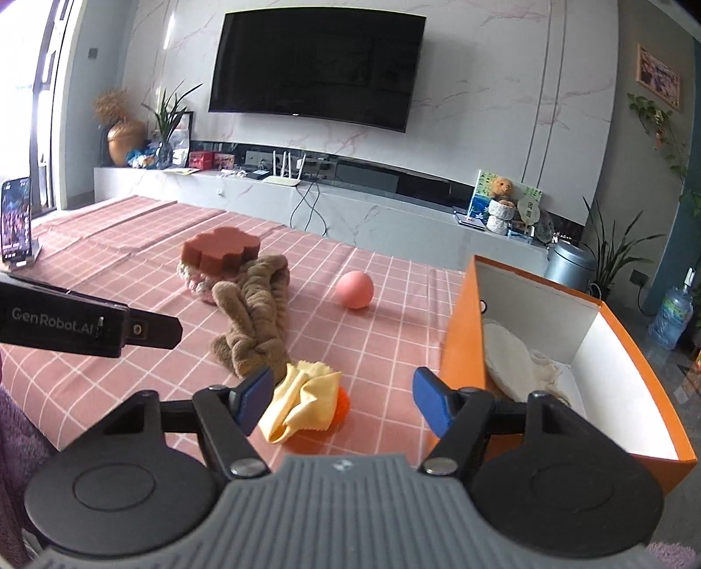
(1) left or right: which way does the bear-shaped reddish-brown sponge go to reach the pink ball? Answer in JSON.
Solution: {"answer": "right"}
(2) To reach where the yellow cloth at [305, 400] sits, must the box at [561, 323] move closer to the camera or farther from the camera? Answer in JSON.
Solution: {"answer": "closer"}
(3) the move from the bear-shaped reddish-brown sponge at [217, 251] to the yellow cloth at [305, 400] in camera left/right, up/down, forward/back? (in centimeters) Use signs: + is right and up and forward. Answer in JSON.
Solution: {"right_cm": 13.2, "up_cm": -13.1, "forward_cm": -15.9}
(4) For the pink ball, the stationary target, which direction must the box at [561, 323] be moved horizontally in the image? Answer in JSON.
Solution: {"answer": "left"}
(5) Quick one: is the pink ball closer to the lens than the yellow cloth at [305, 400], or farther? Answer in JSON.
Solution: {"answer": "farther"}
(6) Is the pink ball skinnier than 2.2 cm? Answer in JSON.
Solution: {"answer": false}
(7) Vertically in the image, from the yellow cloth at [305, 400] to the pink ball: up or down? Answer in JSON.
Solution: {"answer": "up"}
